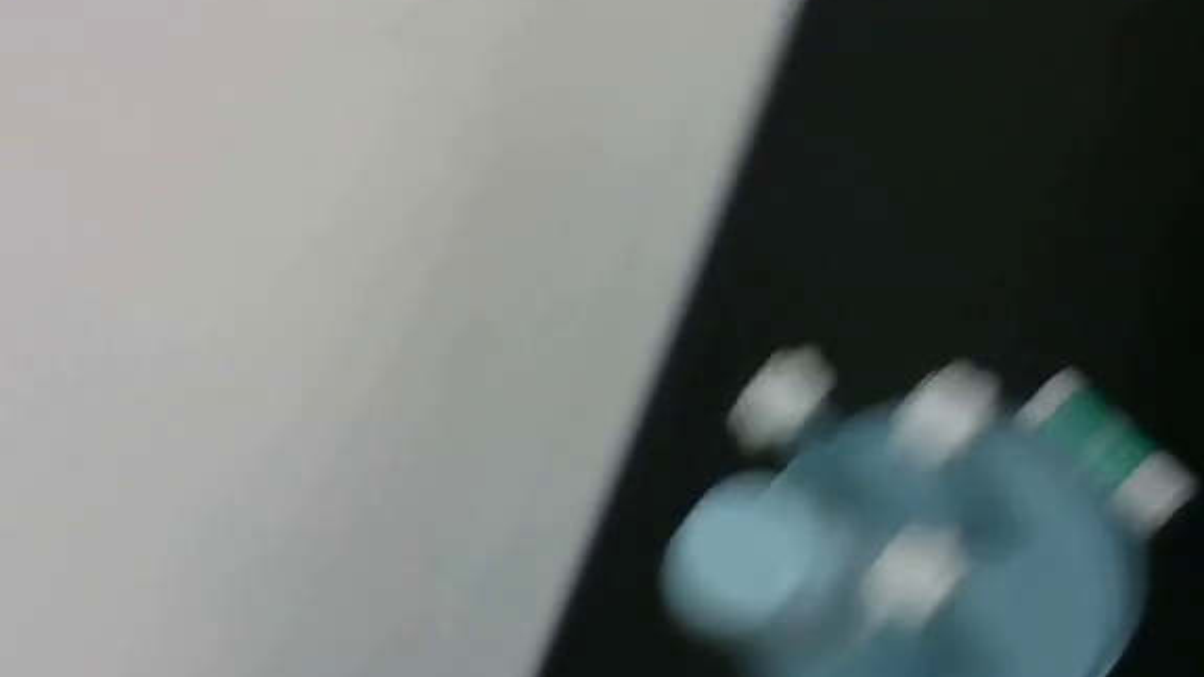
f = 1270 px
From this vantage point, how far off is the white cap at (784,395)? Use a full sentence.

In this image, the depth of the white cap at (784,395) is roughly 751 mm.

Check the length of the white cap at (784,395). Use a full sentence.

The real-world length of the white cap at (784,395) comes to approximately 70 mm.

